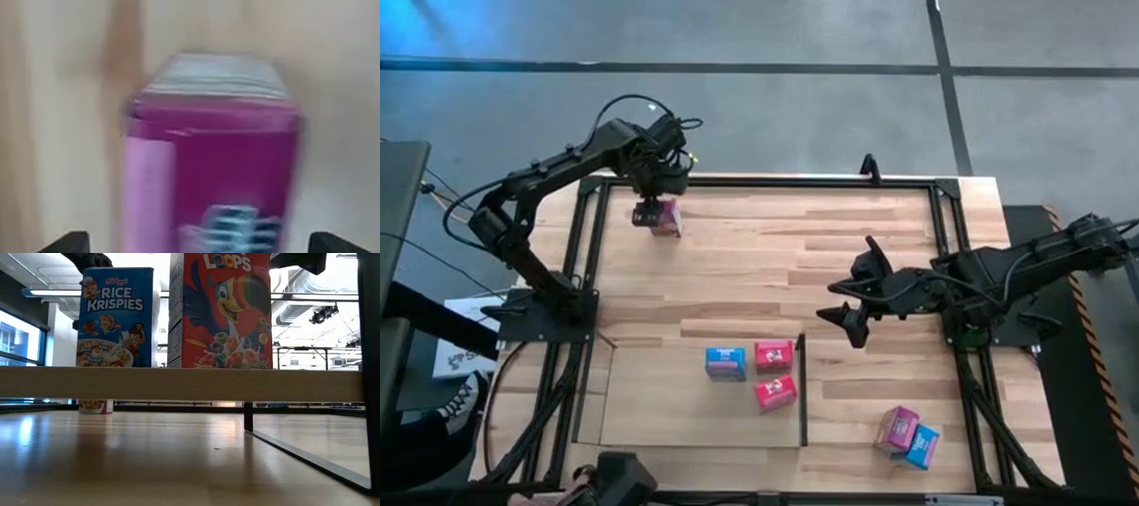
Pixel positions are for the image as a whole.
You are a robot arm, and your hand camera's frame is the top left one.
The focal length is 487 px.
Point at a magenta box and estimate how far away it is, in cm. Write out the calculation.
Position in the image: (213, 243)
Edges: (125, 205), (286, 218)
Size in pixels = √((286 − 125)² + (218 − 205)²) = 162 px
Real size ≈ 3.7 cm
Depth = focal length × real size ÷ size in pixels = 487 × 3.7 ÷ 162 = 11.1 cm
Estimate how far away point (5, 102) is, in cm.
24.0
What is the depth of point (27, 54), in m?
0.231
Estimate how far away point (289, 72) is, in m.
0.219
